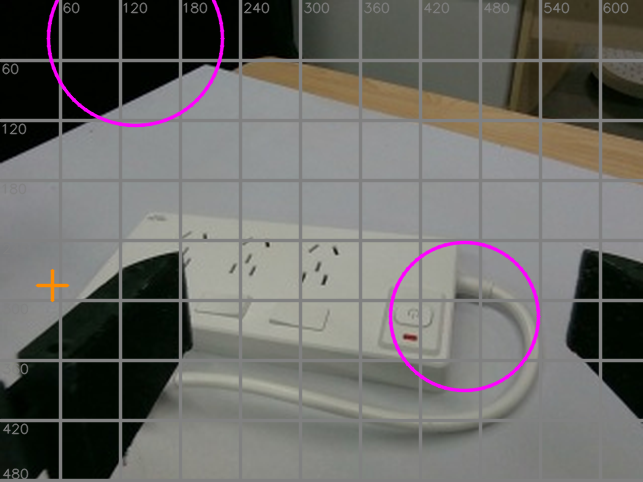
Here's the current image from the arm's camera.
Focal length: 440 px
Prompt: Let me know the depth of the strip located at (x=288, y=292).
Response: 24.1 centimetres

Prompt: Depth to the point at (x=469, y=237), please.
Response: 28.6 centimetres

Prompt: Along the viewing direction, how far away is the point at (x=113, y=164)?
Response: 42.2 centimetres

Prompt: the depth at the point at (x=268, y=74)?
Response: 57.7 centimetres

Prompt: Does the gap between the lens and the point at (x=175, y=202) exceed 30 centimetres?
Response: Yes

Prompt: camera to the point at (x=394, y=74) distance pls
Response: 150.0 centimetres

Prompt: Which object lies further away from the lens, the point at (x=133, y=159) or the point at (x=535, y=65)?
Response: The point at (x=535, y=65)

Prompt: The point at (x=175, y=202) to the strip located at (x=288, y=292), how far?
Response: 16.9 centimetres

